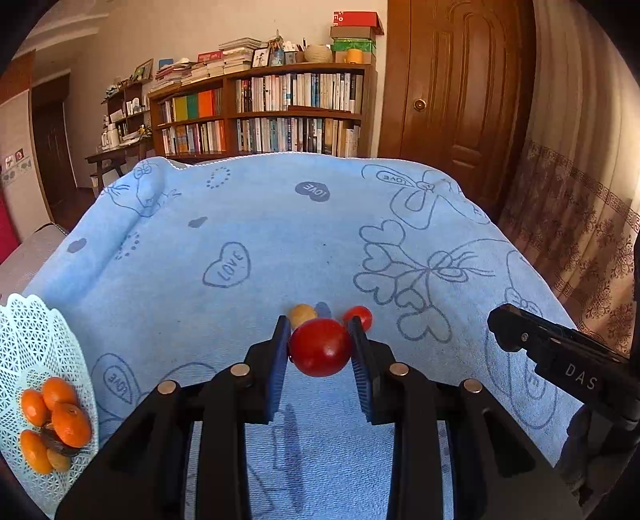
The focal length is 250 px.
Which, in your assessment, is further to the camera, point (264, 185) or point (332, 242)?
point (264, 185)

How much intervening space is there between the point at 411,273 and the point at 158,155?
206.8 centimetres

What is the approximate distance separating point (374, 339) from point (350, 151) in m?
1.149

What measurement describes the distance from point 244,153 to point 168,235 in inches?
49.18

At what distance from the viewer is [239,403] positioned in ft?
0.201

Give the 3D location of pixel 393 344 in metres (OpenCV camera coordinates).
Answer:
(0.071, 0.077, 0.215)

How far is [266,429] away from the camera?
0.149 metres

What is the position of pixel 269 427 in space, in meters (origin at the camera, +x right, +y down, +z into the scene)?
(-0.036, 0.122, 0.151)

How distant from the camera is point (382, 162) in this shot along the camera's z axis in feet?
1.793

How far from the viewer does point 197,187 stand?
17.56 inches

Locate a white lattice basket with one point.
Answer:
(28, 320)

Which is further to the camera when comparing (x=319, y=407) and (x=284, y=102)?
(x=284, y=102)

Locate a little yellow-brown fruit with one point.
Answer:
(302, 313)

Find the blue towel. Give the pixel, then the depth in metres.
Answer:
(280,248), 0.315 metres

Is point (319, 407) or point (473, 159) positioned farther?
point (473, 159)

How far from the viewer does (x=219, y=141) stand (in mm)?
1378

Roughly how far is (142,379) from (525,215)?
1330mm

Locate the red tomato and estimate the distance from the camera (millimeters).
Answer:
(320,347), 99 millimeters

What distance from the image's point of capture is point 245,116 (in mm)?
1214

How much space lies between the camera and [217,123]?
1312 mm

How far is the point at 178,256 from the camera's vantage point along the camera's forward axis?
11.35 inches
